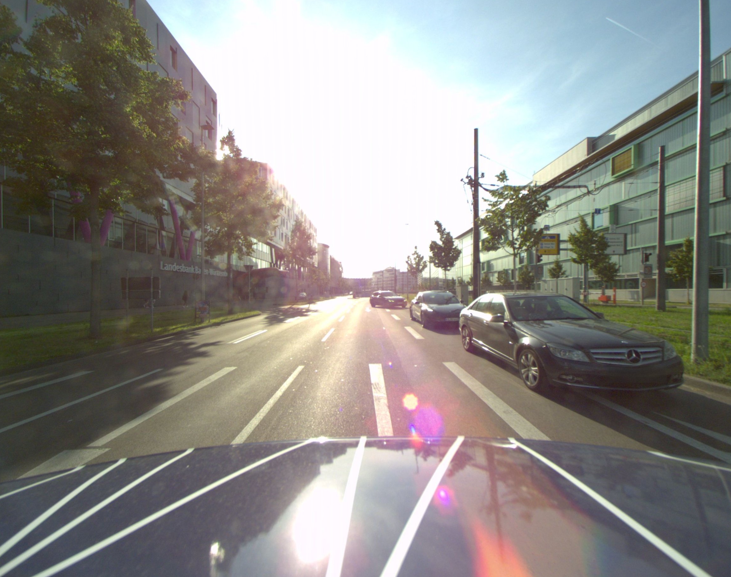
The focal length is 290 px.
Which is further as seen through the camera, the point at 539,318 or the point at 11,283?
the point at 11,283

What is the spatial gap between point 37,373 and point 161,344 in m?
3.55

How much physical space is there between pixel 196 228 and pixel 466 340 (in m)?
17.9

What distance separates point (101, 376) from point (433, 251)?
1976 centimetres

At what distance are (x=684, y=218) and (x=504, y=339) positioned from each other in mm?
46957

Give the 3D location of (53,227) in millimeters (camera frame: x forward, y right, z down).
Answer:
(19893, -21530, -4212)

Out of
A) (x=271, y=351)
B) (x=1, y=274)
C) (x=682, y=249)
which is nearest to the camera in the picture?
(x=271, y=351)

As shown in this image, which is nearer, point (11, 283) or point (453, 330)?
point (453, 330)

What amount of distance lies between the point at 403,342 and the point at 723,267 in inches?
1682

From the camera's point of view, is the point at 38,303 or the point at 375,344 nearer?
the point at 375,344

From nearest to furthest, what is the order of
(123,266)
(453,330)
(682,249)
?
(453,330)
(123,266)
(682,249)

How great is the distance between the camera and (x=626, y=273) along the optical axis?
138ft

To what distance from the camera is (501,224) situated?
12136 millimetres

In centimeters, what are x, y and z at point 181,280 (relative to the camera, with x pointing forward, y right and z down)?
(3086, -1970, -81)

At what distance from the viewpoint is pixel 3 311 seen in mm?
15699

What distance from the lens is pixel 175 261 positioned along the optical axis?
3003cm

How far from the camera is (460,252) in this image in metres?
21.6

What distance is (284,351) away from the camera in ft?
26.8

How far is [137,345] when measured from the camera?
364 inches

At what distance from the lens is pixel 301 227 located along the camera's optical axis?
3931 centimetres

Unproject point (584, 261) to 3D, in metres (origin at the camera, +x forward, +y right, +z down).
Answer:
(21.77, 16.56, -2.01)

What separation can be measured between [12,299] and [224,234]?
11649mm

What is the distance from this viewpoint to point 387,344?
8.83 m
